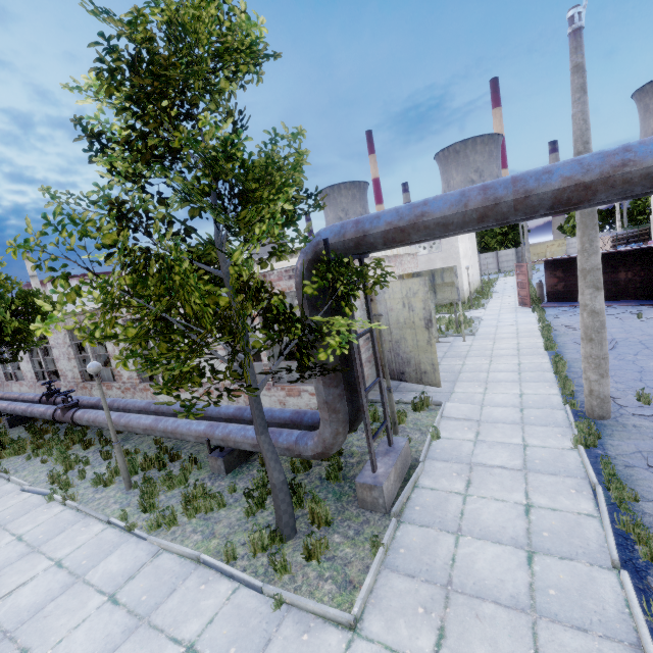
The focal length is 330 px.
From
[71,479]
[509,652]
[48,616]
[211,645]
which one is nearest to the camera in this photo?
[509,652]

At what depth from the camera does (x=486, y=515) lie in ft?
18.5

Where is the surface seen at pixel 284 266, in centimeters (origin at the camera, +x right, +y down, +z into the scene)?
(-132, -186, 1020)

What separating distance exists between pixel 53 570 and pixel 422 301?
11.1 m

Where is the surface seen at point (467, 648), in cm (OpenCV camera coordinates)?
(165, 376, 381)

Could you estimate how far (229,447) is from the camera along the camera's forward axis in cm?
815

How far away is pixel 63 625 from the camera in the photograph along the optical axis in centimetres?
502

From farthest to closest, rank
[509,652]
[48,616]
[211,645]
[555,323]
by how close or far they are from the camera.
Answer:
[555,323] → [48,616] → [211,645] → [509,652]

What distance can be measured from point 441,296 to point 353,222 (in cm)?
1250

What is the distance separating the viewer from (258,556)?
5.66 m

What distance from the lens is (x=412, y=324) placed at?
11.5m

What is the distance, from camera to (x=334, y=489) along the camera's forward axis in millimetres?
7086

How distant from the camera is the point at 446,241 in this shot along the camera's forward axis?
93.0 ft

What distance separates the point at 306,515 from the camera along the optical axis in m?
6.43

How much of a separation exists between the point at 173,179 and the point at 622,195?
582cm

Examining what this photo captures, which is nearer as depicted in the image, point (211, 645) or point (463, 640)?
point (463, 640)

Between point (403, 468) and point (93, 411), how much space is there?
1107 centimetres

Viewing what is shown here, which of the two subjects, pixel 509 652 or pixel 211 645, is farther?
pixel 211 645

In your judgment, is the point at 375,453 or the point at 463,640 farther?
the point at 375,453

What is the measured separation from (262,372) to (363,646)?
3683mm

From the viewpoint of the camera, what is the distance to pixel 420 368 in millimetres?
11656

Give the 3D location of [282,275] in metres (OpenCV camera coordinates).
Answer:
(-1.40, -1.59, 10.27)

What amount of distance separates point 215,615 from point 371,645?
90.7 inches
